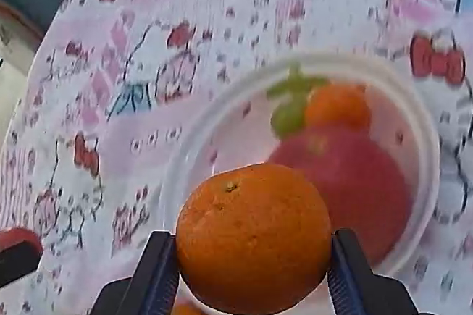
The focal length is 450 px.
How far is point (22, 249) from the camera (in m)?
0.21
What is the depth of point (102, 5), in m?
0.53
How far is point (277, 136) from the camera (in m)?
0.32
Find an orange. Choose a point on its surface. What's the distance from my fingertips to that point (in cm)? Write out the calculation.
Where the fingertips would meet: at (255, 252), depth ≈ 12.9 cm
Orange: at (252, 241), depth ≈ 10.8 cm
Forward = object depth - fingertip depth = 10.8 - 12.9 = -2.1 cm
Right of the fingertips ≈ -0.1 cm
Down from the fingertips ≈ -0.9 cm
Straight-line distance = √(forward² + right² + down²) = √((-2.1)² + (-0.1)² + (-0.9)²) = 2.3 cm
